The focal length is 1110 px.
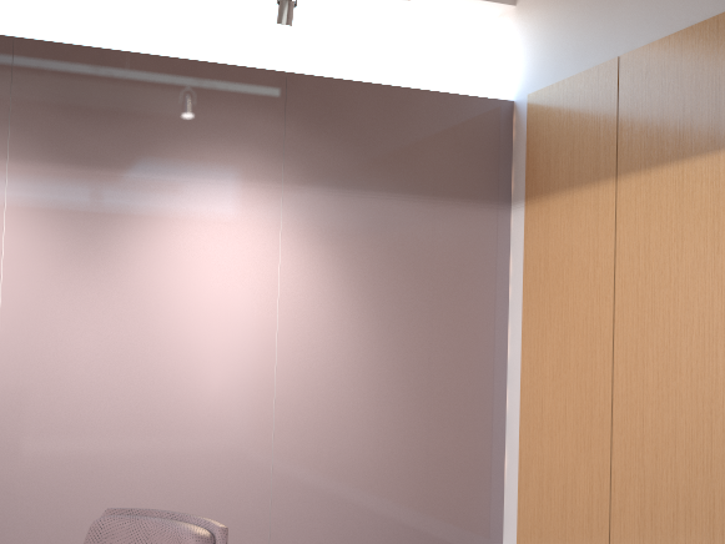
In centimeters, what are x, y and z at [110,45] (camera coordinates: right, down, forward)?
(-151, -136, 678)

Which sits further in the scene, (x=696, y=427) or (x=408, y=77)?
(x=408, y=77)

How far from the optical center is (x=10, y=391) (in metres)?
6.17

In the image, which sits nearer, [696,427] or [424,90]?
[696,427]

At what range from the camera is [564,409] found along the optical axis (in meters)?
6.45

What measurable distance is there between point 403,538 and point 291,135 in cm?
259

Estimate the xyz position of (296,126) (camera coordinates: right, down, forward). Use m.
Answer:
(-0.40, -0.89, 6.79)

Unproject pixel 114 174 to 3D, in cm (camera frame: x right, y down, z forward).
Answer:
(-141, -56, 642)

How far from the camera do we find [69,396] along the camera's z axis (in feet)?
20.6

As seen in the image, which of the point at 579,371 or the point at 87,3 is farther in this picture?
the point at 87,3

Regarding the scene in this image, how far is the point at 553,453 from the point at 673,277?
1.55 meters

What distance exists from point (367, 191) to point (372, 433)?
1505mm

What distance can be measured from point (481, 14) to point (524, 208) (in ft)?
4.83

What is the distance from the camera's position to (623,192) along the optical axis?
5.98m

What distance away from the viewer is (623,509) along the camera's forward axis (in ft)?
19.1

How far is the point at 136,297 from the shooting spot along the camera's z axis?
6.42 metres

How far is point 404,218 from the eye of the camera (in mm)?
7003

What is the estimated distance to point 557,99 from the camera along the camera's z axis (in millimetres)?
6743

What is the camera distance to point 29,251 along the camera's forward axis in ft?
20.5

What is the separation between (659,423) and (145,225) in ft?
10.1

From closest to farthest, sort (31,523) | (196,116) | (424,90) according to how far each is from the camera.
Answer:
(31,523), (196,116), (424,90)

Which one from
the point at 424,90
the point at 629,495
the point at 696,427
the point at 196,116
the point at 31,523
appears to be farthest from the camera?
the point at 424,90

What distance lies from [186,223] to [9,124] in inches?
43.4
